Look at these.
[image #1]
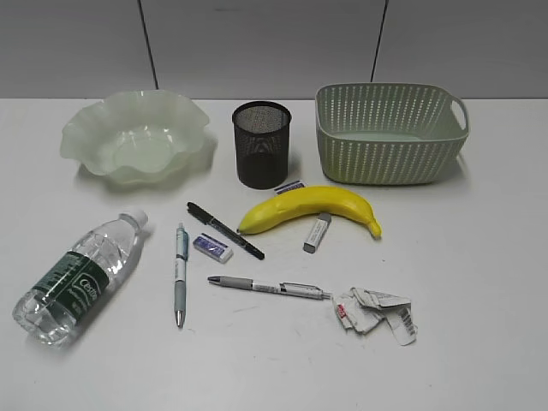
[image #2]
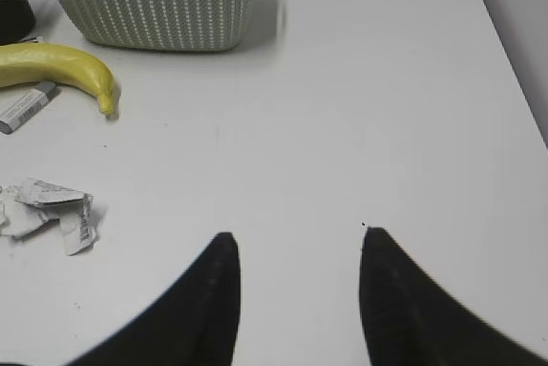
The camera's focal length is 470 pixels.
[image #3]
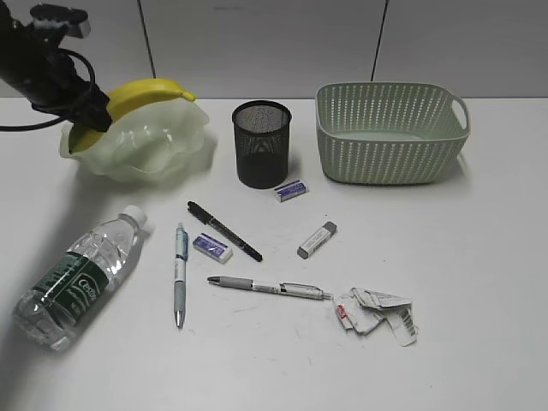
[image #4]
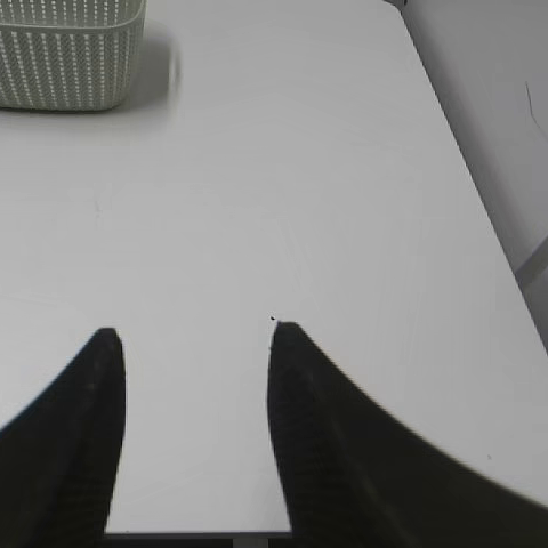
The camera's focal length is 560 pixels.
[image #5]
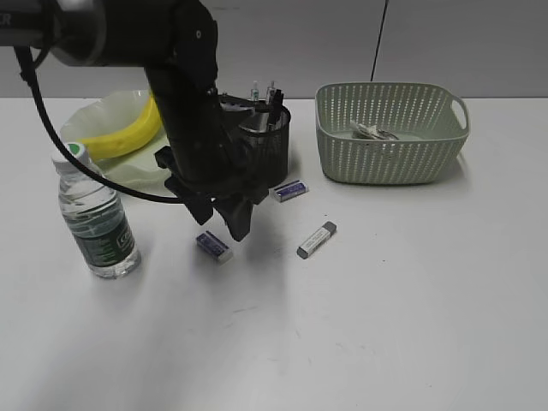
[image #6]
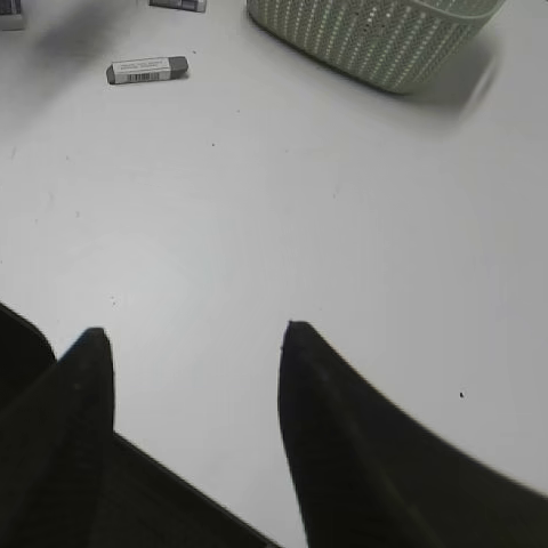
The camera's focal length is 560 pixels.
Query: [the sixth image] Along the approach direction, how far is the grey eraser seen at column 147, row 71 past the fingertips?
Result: 36.0cm more.
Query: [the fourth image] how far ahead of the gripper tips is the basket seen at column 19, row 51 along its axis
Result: The basket seen at column 19, row 51: 37.9cm.
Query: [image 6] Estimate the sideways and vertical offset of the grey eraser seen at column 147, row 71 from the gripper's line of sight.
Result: 3.4cm to the left and 2.2cm up to line up with the grey eraser seen at column 147, row 71.
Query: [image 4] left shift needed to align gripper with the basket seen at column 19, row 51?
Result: Yep
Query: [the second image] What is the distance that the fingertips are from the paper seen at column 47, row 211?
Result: 32.1cm, roughly.
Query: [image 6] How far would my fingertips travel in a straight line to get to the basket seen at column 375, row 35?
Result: 37.9cm in a straight line.
